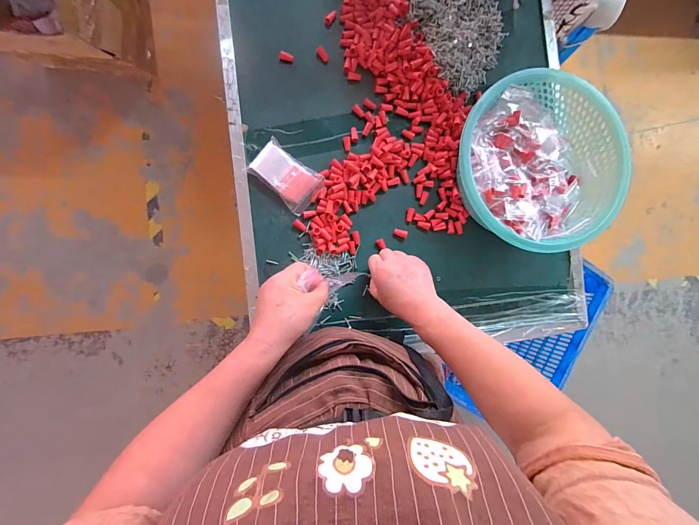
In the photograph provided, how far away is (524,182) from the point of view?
1.711ft

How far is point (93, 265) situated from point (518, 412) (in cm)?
139.0

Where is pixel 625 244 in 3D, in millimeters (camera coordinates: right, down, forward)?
(1285, -86, 1533)

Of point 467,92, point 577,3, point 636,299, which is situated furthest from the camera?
point 636,299

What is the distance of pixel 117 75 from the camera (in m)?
1.176

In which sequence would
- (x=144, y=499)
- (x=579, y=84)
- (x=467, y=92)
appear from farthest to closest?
1. (x=467, y=92)
2. (x=579, y=84)
3. (x=144, y=499)

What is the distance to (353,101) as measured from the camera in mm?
564

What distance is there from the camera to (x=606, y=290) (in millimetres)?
1110

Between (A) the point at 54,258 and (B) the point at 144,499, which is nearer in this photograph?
(B) the point at 144,499

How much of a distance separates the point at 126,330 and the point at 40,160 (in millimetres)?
656

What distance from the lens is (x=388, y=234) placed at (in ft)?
1.845

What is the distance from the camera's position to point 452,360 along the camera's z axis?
1.346 feet

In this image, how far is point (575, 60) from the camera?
135.7 cm

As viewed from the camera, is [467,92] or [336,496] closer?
[336,496]

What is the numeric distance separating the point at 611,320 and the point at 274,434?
1.789 meters

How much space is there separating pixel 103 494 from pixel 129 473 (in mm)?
24

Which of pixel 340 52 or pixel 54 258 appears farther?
pixel 54 258

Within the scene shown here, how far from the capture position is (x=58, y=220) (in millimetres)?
1165

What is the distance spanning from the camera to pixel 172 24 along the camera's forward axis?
3.871ft

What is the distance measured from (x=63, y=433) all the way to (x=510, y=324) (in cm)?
149.9

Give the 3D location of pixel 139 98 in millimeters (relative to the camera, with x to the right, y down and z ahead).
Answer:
(-766, -599, 1203)

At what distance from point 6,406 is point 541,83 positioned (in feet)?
5.980

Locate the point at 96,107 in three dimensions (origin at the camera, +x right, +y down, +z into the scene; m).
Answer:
(-0.909, -0.556, 1.184)
